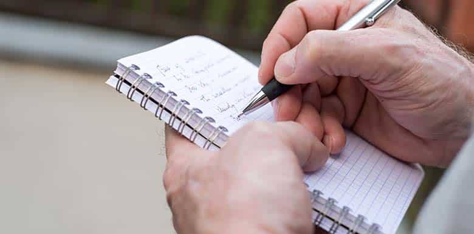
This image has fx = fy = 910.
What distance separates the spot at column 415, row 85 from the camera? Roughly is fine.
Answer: 45 cm.
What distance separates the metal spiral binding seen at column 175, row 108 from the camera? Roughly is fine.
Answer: 43 cm.
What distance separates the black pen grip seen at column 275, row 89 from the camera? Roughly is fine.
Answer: 46 cm.
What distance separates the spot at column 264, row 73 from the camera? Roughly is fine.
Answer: 47 cm.
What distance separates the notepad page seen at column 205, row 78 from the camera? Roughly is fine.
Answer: 46 cm.
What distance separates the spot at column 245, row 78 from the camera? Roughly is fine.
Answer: 49 cm.
